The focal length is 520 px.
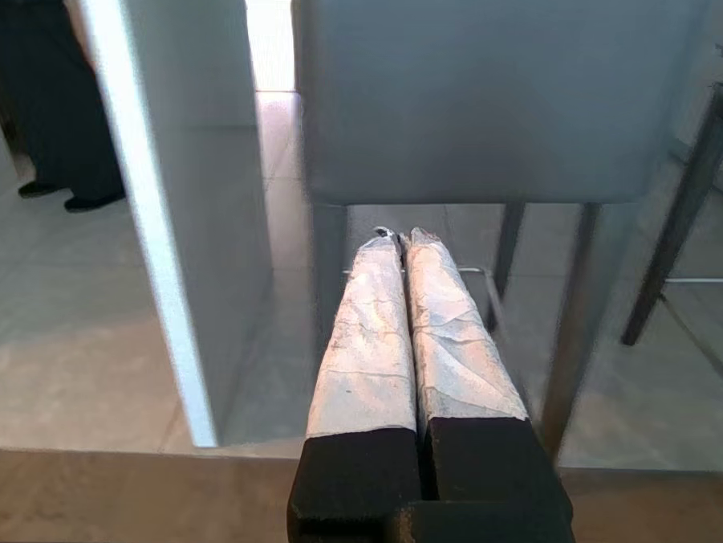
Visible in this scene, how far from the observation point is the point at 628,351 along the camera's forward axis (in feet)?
3.854

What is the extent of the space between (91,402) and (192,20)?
2.402 ft

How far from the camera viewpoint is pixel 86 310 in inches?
49.68

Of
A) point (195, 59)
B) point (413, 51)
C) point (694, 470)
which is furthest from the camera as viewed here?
point (694, 470)

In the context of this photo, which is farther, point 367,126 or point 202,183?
point 202,183

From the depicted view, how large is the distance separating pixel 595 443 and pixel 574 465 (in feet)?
0.238

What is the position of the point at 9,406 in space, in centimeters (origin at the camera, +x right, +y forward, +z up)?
(-68.6, 99.6, -26.3)

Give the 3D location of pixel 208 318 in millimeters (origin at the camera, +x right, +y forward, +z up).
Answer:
(-254, 864, -78)

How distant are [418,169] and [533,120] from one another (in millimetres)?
122

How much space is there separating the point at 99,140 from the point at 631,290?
1.631m

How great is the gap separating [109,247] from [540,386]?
1.233 metres

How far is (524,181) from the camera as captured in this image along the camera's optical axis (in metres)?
0.560

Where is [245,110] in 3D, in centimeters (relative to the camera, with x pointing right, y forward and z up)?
(-23.6, 107.0, 32.9)

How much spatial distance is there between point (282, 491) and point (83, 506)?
0.321 m

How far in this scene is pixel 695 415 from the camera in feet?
3.348

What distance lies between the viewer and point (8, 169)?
1.817 m

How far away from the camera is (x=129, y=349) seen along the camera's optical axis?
3.765 ft

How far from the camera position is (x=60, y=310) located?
125.9cm

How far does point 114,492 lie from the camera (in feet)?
2.805

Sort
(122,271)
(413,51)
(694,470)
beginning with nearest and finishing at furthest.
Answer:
(413,51) → (694,470) → (122,271)

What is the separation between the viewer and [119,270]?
4.639ft

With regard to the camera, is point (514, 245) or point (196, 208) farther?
point (514, 245)

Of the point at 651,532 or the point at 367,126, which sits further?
the point at 651,532
